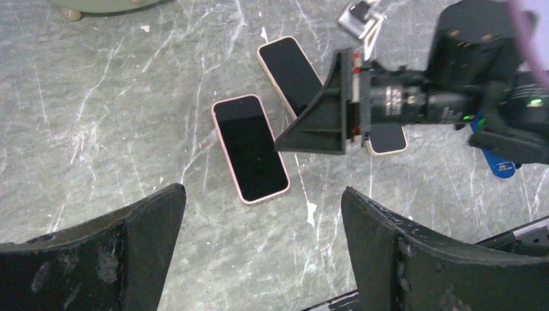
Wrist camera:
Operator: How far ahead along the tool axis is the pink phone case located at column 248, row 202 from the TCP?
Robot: ~0.111 m.
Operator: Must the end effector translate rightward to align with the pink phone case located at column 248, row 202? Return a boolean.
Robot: False
